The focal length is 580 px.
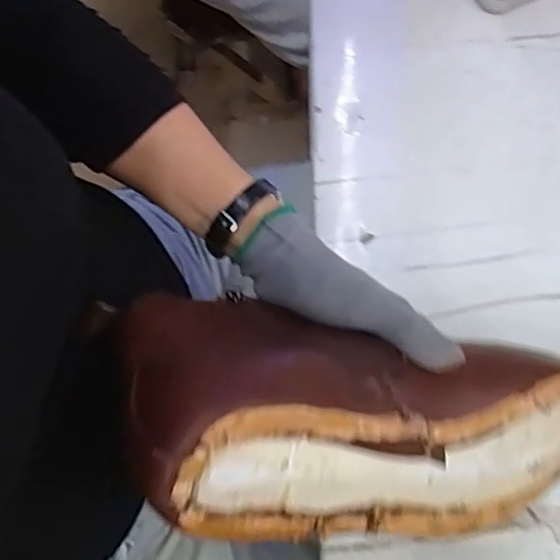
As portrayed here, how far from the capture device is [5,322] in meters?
0.69

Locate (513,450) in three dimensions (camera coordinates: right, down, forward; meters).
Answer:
(0.122, 0.084, 0.308)

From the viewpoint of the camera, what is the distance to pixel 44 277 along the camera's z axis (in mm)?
684

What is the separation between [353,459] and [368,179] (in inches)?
8.52

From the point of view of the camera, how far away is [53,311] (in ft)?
2.28

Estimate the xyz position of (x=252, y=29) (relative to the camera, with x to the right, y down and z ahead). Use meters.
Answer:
(-0.032, -0.314, 0.685)

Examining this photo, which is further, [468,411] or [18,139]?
[18,139]

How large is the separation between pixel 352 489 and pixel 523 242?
219 millimetres

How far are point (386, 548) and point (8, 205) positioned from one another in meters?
0.51

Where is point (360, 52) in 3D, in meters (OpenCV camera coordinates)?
(0.068, -0.189, 0.448)

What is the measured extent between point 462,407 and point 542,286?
14.8 cm

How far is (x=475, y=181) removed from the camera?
1.355 ft

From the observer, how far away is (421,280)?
40.6 cm

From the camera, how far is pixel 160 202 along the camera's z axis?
0.37 metres

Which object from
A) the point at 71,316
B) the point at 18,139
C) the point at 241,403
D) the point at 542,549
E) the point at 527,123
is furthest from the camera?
the point at 71,316

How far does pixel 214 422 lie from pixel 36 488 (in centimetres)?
51.1

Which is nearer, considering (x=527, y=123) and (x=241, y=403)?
(x=241, y=403)

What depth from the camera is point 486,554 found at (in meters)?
0.37

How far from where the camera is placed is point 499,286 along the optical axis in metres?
0.40

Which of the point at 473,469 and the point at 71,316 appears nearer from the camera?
the point at 473,469

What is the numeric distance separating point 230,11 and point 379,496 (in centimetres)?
58.7

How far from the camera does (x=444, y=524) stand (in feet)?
0.99

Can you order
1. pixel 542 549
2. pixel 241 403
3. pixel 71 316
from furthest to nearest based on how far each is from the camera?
pixel 71 316 > pixel 542 549 > pixel 241 403
